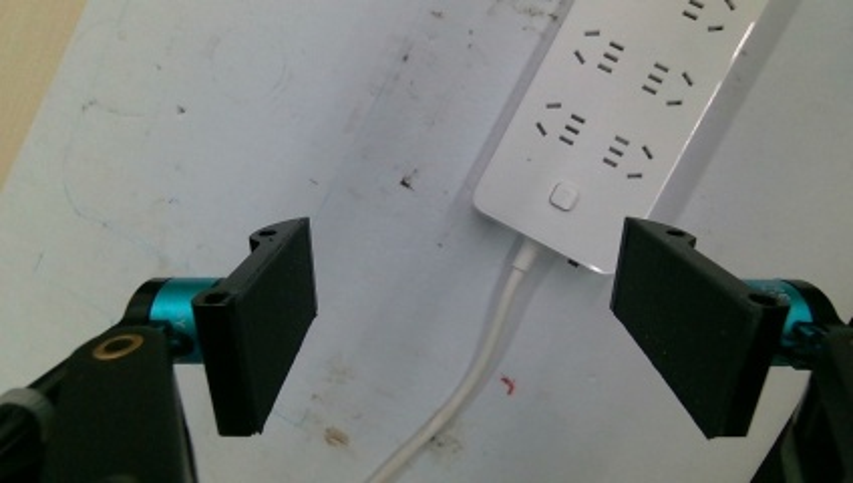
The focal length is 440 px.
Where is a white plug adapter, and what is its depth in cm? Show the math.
Location: (640, 55)
Edge pixels: (544, 62), (688, 141)
Apparent size = √((688 - 544)² + (141 - 62)²) = 164 px
Real size ≈ 8.4 cm
Distance = focal length · real size / apparent size = 440 · 8.4 / 164 = 22.5 cm
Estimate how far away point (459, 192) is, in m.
0.261
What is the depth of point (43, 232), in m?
0.290
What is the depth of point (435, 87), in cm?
26.2
